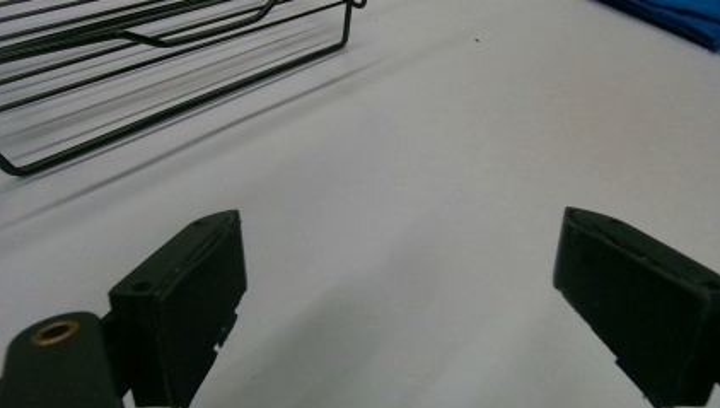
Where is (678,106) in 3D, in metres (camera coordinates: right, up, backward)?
(0.217, 0.066, -0.251)

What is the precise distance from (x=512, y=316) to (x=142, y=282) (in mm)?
133

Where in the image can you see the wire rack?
(171, 70)

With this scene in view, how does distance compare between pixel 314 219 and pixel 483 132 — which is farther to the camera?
pixel 483 132

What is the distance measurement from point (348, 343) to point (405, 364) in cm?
2.2

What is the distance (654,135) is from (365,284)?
0.211m

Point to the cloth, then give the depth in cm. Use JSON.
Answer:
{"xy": [681, 19], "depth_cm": 31.1}

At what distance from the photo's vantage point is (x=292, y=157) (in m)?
0.190

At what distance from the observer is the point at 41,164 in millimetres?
171

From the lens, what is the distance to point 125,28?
0.248m

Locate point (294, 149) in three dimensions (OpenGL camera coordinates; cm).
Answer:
(-3.4, 2.8, -19.3)

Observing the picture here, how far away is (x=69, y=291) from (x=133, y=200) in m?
0.044

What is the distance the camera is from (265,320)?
13.8 centimetres

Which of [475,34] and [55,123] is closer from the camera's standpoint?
[55,123]

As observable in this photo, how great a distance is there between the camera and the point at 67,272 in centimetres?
14.2

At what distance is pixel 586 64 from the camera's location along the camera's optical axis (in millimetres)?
274

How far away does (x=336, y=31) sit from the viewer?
27.0 cm

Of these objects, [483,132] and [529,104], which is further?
[529,104]

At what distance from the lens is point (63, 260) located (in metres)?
0.145
